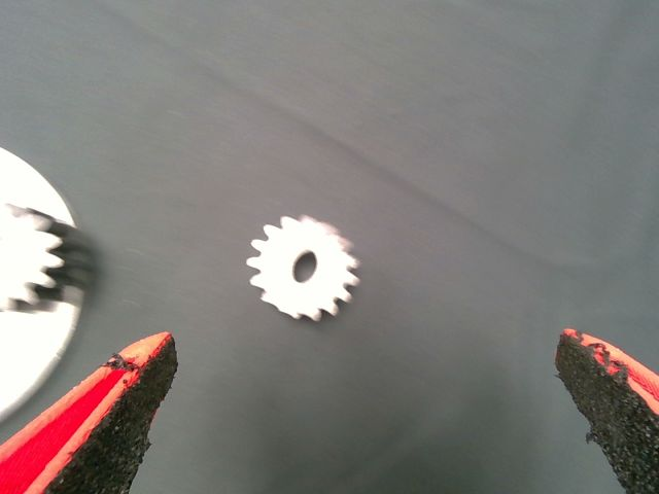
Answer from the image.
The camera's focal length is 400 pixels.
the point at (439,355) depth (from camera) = 20cm
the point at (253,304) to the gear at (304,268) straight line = 3cm
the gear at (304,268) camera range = 18cm
